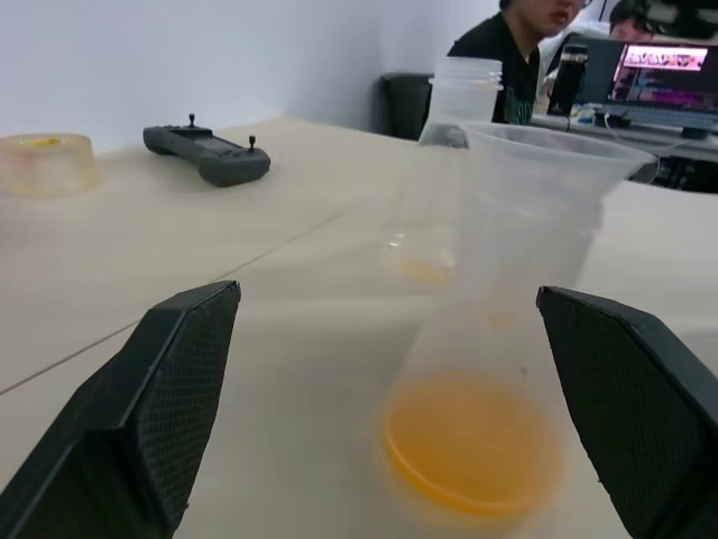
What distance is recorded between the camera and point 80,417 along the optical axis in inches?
2.21

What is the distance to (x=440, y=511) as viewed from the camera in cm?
16.7

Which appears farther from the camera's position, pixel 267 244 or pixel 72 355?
pixel 267 244

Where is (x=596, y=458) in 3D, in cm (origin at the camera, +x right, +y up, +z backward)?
(4.3, -3.4, -7.8)

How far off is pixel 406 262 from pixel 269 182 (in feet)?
0.807

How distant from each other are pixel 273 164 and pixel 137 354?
562 millimetres

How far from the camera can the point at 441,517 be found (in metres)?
0.166

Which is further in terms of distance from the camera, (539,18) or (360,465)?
(539,18)

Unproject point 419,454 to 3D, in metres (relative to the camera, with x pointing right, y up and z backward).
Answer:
(0.027, -0.080, -0.190)

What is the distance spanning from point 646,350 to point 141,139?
719mm

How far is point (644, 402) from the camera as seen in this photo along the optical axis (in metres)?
0.065

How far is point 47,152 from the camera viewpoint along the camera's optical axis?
445 millimetres

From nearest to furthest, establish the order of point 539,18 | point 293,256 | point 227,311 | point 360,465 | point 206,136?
point 227,311, point 360,465, point 293,256, point 206,136, point 539,18

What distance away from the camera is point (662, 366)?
6.3cm

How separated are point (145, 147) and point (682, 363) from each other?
2.298ft

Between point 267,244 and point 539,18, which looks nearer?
point 267,244

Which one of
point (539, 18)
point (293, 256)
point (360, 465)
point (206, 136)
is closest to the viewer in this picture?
point (360, 465)

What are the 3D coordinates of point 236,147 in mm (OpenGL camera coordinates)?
(-153, 158, -546)

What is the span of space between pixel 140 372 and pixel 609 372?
7.5cm

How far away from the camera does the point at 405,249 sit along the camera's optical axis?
0.381m

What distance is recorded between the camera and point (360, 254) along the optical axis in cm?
37.2

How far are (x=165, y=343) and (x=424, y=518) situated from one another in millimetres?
140

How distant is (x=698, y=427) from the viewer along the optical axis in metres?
0.056
